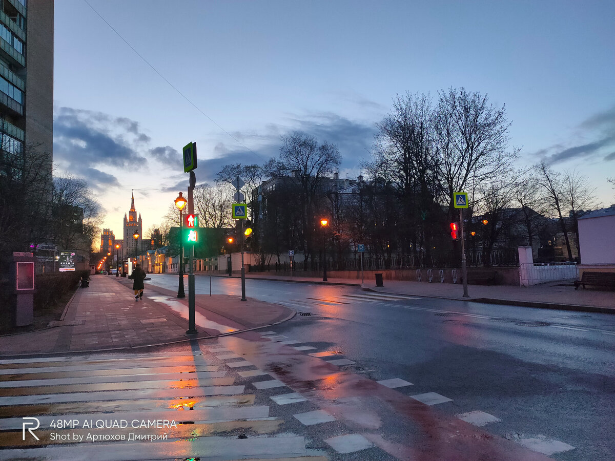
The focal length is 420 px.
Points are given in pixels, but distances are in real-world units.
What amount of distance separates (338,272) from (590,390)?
126 feet

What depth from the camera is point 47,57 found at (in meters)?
56.6

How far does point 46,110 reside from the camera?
55219 millimetres

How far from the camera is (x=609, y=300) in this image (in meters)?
14.9

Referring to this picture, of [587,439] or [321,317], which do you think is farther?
[321,317]

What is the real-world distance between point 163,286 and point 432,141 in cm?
2545

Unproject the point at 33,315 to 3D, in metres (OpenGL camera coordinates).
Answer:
(-9.31, -2.88, -14.20)

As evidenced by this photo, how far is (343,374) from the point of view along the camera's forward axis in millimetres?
6730

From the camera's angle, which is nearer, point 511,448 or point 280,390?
point 511,448

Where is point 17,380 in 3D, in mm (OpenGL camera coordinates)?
(-4522, -2339, -6516)

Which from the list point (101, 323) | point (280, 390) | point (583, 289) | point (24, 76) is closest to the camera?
point (280, 390)

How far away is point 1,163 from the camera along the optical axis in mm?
21453

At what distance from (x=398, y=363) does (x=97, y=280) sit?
6168cm

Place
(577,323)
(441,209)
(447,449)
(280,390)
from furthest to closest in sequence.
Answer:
(441,209)
(577,323)
(280,390)
(447,449)

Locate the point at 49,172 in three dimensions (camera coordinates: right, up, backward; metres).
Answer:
(-17.97, 4.06, -29.14)

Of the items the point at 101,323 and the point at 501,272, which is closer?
the point at 101,323

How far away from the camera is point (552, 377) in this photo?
243 inches

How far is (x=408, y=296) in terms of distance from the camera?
69.4 feet

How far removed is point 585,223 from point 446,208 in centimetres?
1321

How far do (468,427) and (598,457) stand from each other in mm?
1124

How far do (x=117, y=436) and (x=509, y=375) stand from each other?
5.41 metres

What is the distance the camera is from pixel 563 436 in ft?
13.3

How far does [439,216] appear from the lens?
33.2m
